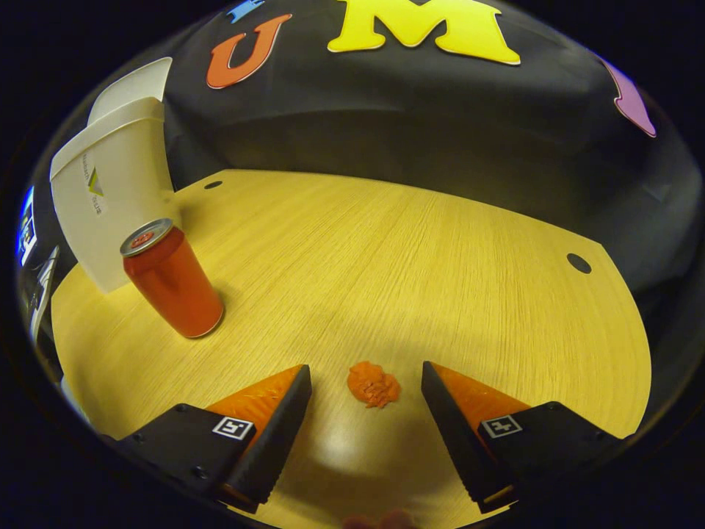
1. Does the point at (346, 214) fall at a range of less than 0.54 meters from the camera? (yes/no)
yes
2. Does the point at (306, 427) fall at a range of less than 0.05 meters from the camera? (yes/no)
no
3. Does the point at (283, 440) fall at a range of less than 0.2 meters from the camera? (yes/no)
yes
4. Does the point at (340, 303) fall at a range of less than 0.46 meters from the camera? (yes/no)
yes
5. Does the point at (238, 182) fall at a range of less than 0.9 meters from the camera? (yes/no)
yes
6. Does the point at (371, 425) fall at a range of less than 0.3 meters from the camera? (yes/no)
yes
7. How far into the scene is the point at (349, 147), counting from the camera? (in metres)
0.431 meters
